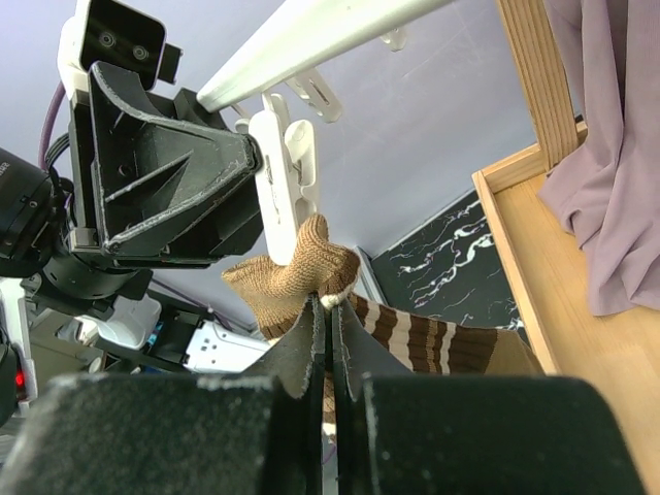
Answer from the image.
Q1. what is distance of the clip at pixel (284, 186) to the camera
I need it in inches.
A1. The z-distance from the camera to the clip at pixel (284, 186) is 5.3 in.

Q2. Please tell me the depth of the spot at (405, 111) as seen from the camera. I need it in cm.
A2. The distance from the camera to the spot at (405, 111) is 60.6 cm.

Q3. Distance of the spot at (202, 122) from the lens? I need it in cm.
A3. Looking through the camera, the spot at (202, 122) is about 20.5 cm away.

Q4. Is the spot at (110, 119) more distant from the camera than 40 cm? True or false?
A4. False

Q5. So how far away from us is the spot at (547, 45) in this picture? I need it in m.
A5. Looking through the camera, the spot at (547, 45) is about 0.435 m away.

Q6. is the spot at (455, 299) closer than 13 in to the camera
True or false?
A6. False

